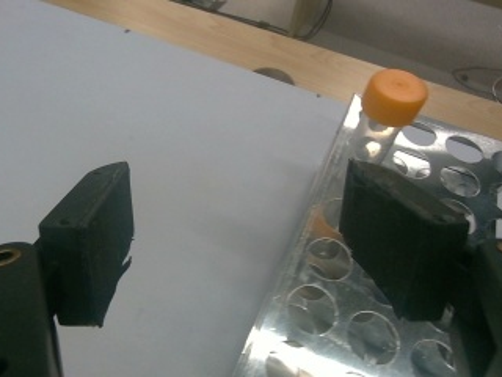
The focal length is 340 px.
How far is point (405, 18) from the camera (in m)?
1.670
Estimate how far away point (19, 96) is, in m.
0.289
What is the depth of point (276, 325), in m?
0.129
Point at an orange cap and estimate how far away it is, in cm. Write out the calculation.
Pixel: (397, 90)
Edges: (367, 84), (419, 110)
Size in pixels = √((419 − 367)² + (110 − 84)²) = 58 px
Actual size ≈ 2.0 cm
Depth = focal length × actual size ÷ size in pixels = 340 × 2.0 ÷ 58 = 11.7 cm
